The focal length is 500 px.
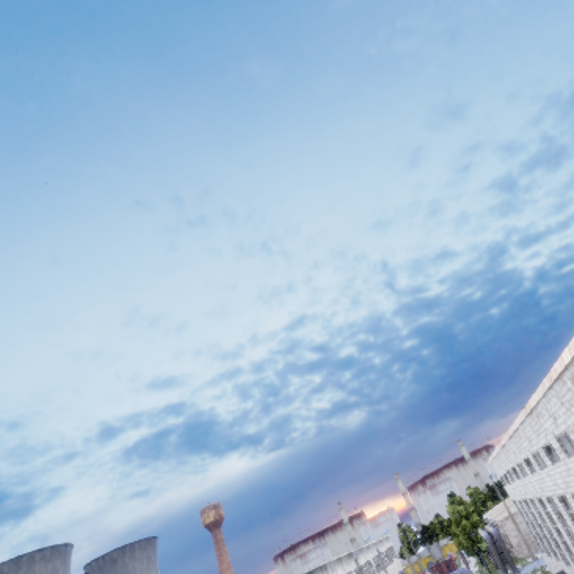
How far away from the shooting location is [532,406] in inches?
978

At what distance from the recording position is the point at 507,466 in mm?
46409

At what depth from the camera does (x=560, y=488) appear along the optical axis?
29.2m

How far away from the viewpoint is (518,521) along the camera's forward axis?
71.4 m

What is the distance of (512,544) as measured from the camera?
71257mm

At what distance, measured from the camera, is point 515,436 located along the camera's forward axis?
35192mm

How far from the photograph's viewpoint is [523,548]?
70244 millimetres

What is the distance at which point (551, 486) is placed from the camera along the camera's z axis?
31.6 metres
